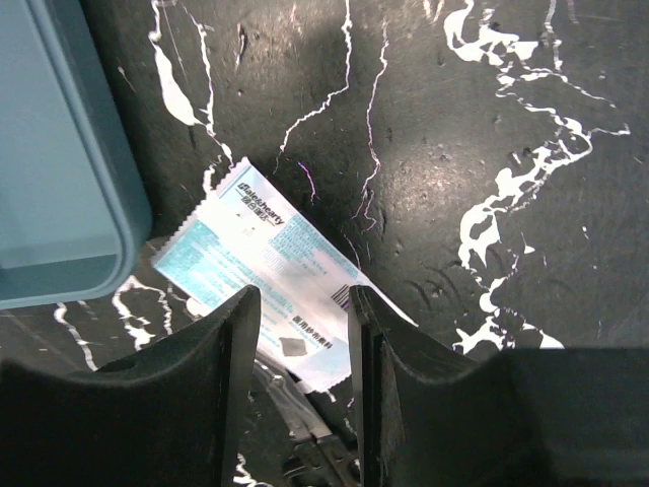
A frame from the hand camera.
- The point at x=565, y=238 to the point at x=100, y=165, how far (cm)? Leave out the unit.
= 17.1
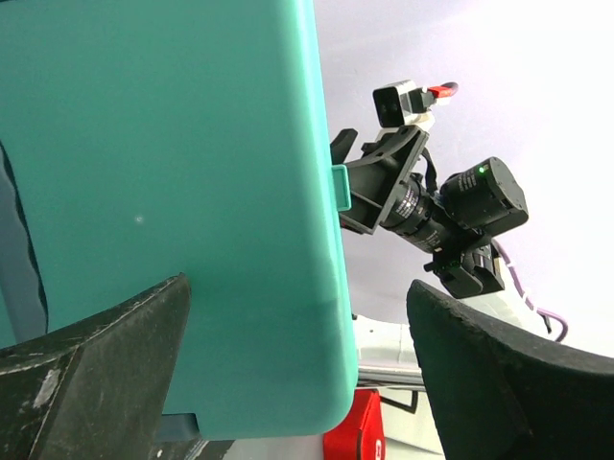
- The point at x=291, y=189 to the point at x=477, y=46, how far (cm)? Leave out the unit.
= 78.6
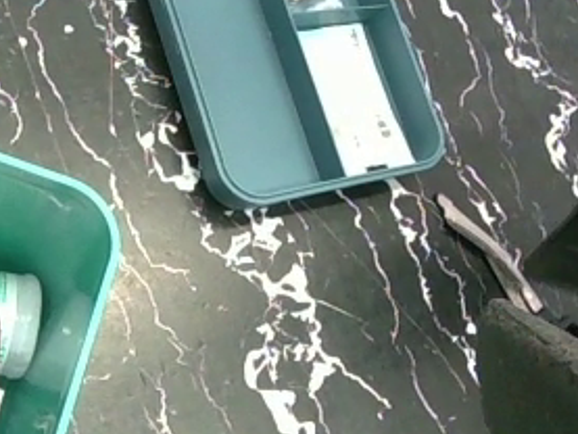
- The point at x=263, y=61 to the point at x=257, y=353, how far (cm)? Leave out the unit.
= 17.3
